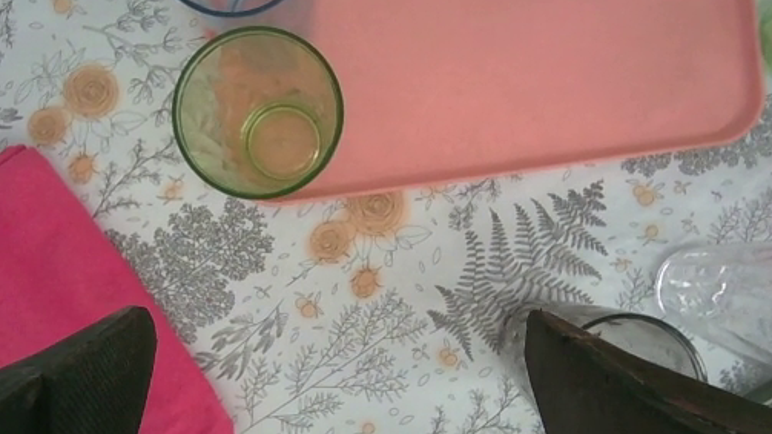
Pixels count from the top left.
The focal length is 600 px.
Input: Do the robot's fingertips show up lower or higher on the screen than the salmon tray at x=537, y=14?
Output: The robot's fingertips are lower in the image.
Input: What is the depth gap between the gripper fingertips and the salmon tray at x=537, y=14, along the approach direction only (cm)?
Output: Around 31.8 cm to go.
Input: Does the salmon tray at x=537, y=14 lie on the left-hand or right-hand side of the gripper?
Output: Easy: right.
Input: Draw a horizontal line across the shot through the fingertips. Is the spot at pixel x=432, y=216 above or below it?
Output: The spot at pixel x=432, y=216 appears above the fingertips in the shot.
